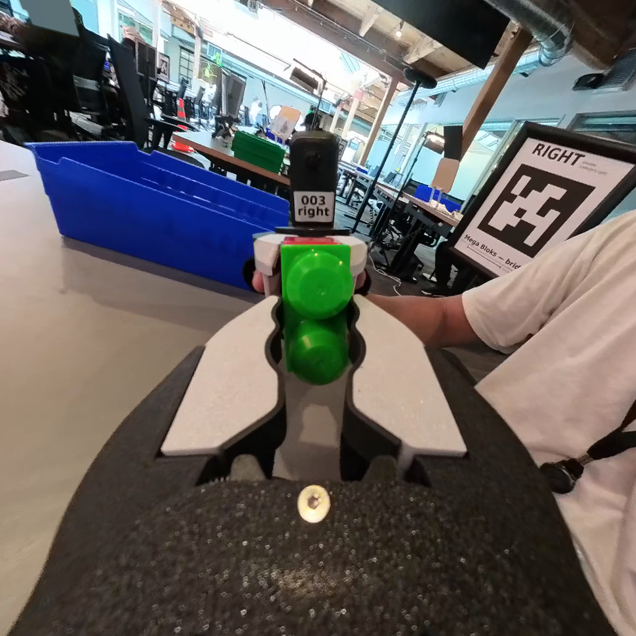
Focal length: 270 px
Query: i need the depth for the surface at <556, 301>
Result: 37.1 cm
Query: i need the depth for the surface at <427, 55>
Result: 488.2 cm
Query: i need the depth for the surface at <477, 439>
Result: 6.4 cm
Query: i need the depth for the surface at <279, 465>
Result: 21.2 cm
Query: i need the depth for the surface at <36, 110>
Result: 251.9 cm
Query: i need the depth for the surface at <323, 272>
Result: 10.2 cm
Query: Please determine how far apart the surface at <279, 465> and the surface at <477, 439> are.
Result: 18.5 cm
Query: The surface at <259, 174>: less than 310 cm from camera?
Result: yes
